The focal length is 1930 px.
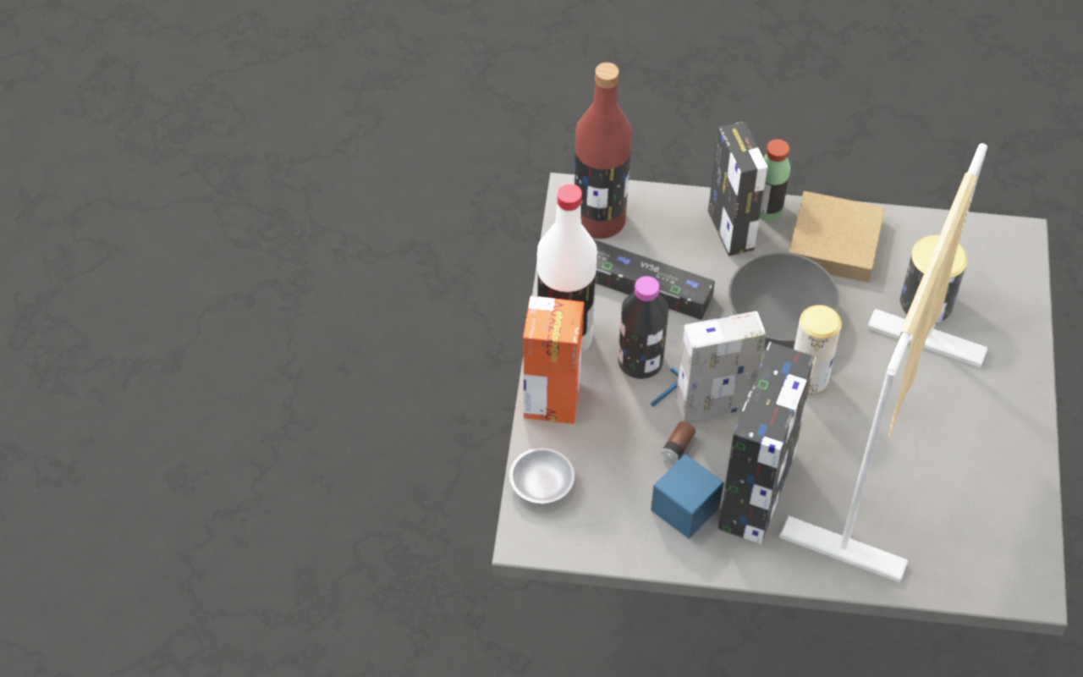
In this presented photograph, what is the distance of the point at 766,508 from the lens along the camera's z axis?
7.791 ft

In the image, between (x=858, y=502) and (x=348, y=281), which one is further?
(x=348, y=281)

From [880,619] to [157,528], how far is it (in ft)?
3.969

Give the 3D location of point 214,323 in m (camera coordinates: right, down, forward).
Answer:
(-0.592, -0.027, 3.489)

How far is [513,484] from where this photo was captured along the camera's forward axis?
246.9cm

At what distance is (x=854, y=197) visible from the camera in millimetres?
3679

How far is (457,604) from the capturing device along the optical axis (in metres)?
3.158

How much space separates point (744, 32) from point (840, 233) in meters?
1.320

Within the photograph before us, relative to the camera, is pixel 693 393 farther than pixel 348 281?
No

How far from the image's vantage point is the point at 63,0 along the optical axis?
3972 millimetres

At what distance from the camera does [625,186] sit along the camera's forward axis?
2.673 meters

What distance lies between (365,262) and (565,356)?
121.2 cm

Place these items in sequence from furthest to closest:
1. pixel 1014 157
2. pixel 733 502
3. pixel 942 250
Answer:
pixel 1014 157 > pixel 733 502 > pixel 942 250

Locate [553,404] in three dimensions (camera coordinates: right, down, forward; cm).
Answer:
(1.6, 8.6, 251.7)

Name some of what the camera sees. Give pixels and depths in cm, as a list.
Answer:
- hex key (667,390): 257.6 cm
- box (552,360): 243.8 cm

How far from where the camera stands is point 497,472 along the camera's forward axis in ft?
10.853

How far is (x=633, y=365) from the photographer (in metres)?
2.572

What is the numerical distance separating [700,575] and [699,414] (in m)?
0.234
